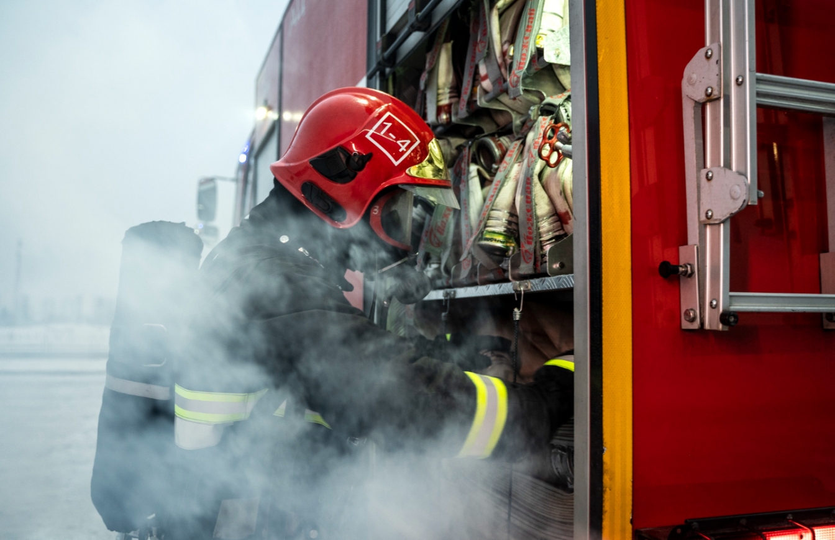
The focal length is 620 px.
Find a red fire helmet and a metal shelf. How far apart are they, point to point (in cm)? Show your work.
Red fire helmet: at (361, 157), depth ≈ 120.0 cm
Metal shelf: at (505, 287), depth ≈ 126.1 cm
Offset across the image ≈ 38.0 cm
Depth offset = 126.1 - 120.0 = 6.1 cm
Total distance = √(offset across the image² + depth offset²) = √(38.0² + 6.1²) = 38.5 cm
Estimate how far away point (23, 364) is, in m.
1.120
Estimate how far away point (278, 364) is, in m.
0.930
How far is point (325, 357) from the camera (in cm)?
88.9
